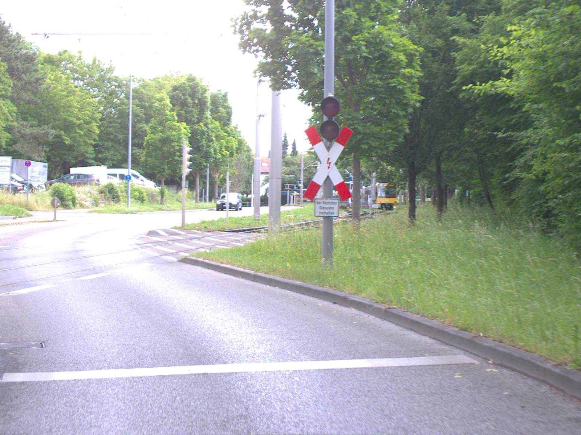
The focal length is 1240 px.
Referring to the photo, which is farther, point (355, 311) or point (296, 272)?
point (296, 272)

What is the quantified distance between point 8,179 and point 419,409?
69.6 meters

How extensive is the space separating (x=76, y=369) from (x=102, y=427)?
9.04 ft

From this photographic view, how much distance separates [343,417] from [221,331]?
523 cm

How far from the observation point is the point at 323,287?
18.0m

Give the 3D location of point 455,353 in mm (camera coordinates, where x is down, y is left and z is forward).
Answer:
(1259, -1536, 11598)

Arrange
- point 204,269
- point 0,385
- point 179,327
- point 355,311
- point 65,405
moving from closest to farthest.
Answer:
point 65,405
point 0,385
point 179,327
point 355,311
point 204,269

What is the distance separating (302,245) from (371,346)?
12.1m

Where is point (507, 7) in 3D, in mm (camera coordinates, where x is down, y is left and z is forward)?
(-6426, -6671, 38242)

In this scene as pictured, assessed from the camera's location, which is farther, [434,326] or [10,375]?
[434,326]

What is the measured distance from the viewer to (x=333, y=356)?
37.4 feet

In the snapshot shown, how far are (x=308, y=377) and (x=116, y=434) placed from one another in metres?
2.54

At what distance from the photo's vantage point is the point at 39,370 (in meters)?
10.7

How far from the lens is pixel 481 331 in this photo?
38.9 ft

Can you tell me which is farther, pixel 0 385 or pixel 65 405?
pixel 0 385

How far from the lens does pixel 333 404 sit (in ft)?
29.0

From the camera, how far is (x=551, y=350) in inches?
407

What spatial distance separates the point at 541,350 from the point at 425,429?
112 inches

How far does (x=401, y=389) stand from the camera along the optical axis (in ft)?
31.5

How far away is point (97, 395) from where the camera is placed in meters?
9.44

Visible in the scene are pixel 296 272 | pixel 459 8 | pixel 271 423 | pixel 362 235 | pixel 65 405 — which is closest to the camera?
pixel 271 423

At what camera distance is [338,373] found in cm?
1034

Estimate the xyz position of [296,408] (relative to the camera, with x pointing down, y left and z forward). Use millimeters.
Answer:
(1340, -39, 8788)
